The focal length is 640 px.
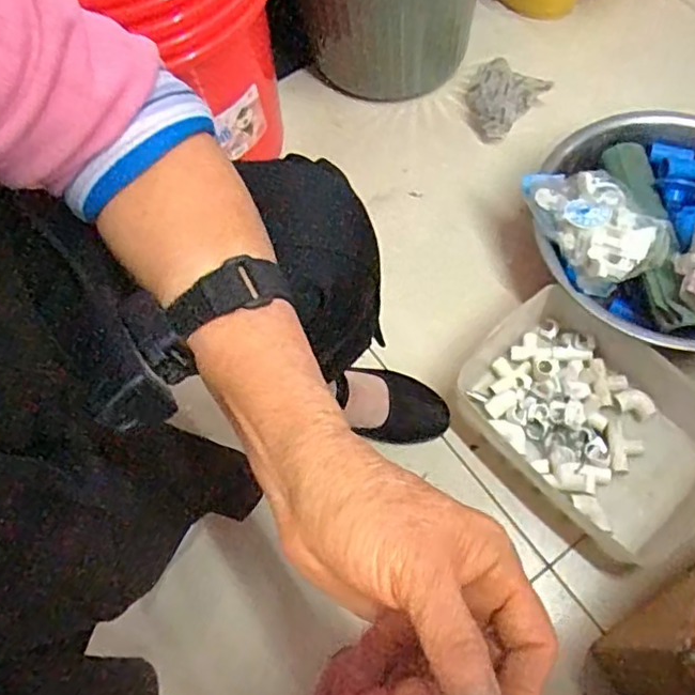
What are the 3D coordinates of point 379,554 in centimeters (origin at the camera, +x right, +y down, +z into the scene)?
(1.2, 7.5, 23.6)

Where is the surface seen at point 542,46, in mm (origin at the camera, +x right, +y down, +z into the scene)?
(341, -526, 1079)

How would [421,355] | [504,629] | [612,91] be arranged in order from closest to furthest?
[504,629], [421,355], [612,91]

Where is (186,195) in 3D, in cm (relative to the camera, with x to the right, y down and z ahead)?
(-7.6, -7.3, 30.6)

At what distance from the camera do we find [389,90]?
0.98m

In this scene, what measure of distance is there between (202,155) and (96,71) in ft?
0.19

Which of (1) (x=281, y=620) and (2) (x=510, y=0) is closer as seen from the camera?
(1) (x=281, y=620)

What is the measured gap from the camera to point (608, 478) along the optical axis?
2.358 feet

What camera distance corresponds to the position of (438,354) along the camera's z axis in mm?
824

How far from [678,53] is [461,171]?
0.47 m

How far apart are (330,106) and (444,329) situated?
42.8 cm

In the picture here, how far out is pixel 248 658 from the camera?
0.70m

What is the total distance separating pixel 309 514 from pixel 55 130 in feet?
0.65

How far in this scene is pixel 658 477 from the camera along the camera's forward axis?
2.377 ft

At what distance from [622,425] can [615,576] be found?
17.0 cm

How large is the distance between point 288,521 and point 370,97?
2.896ft

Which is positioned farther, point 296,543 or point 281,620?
point 281,620

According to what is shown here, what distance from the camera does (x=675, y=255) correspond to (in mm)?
722

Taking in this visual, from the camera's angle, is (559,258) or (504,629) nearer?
(504,629)

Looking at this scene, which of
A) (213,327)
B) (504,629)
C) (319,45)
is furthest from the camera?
(319,45)

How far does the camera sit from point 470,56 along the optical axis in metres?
1.14

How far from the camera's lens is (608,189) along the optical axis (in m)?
0.77

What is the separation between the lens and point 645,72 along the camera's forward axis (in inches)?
41.78
